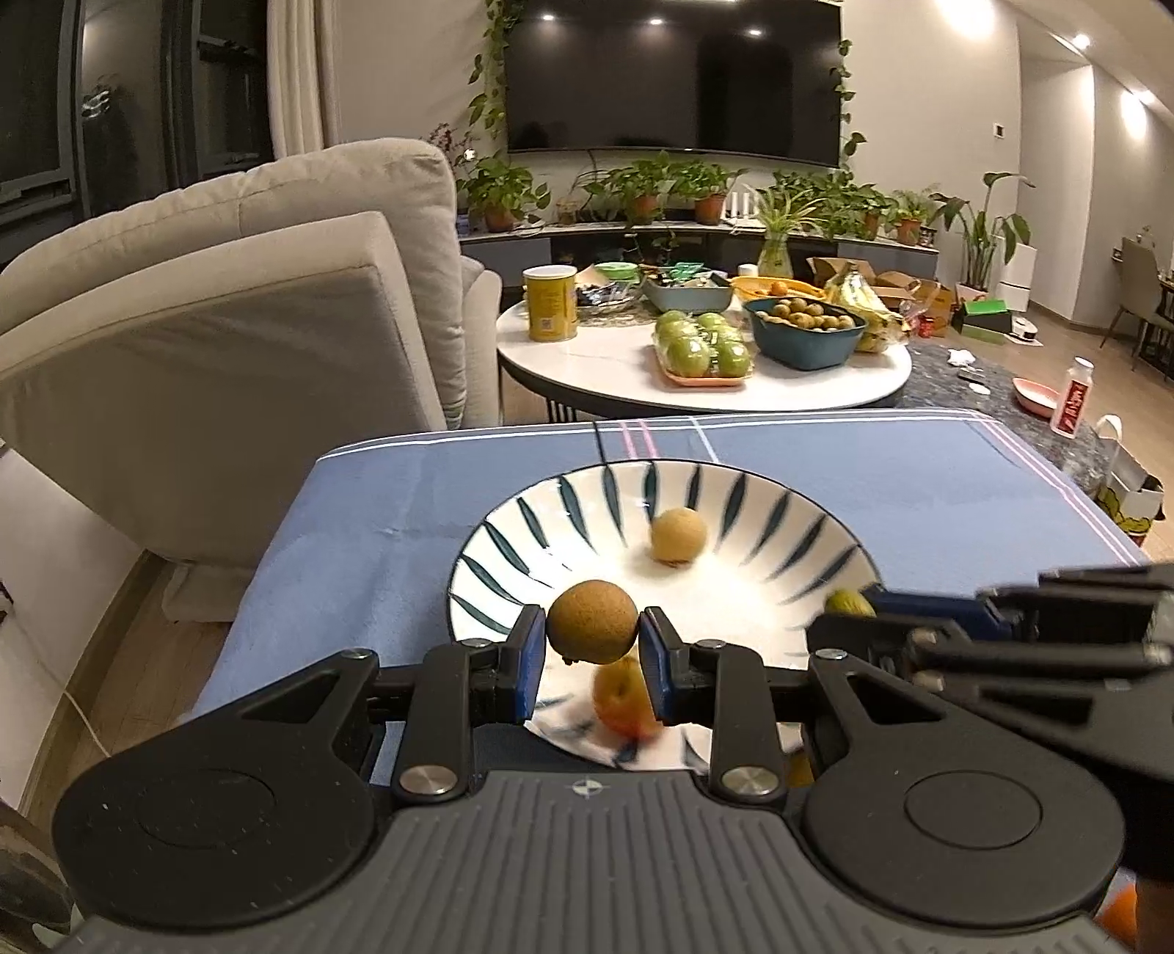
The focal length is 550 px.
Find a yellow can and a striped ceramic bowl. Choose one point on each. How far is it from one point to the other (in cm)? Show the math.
Yellow can: pixel (548, 282), depth ≈ 85.6 cm
Striped ceramic bowl: pixel (776, 555), depth ≈ 26.1 cm
Gap across the image ≈ 40.5 cm
Depth gap = 85.6 - 26.1 = 59.5 cm
Distance = sqrt(gap across the image^2 + depth gap^2) = sqrt(40.5^2 + 59.5^2) = 72.0 cm
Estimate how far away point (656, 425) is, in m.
0.40
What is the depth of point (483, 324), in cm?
84.7
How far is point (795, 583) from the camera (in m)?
0.25
